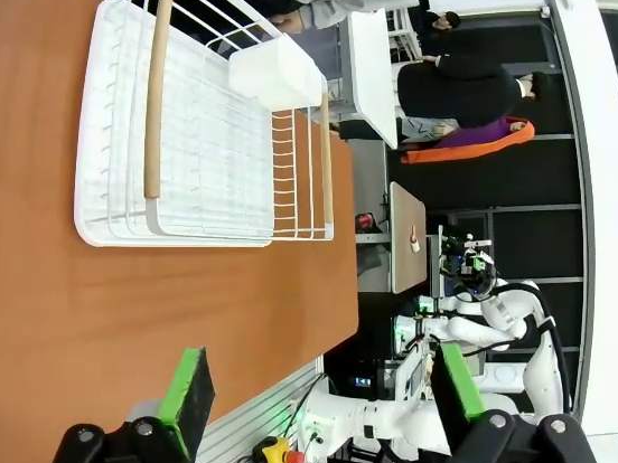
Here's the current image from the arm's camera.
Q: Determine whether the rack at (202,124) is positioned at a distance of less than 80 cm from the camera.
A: yes
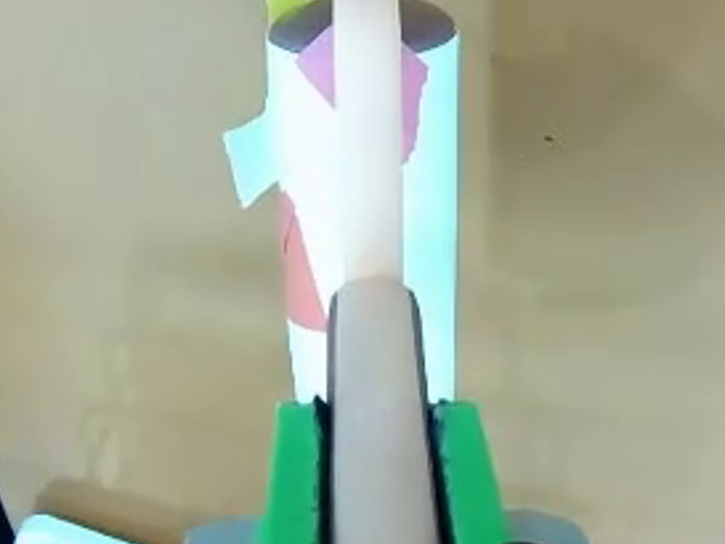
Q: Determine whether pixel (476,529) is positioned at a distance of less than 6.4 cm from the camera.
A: no
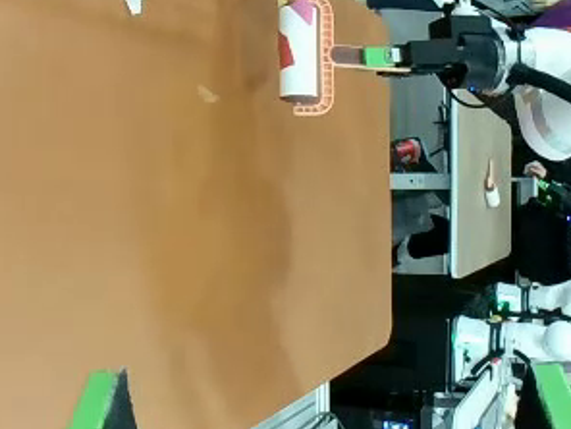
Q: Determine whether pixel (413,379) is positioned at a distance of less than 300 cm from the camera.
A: yes
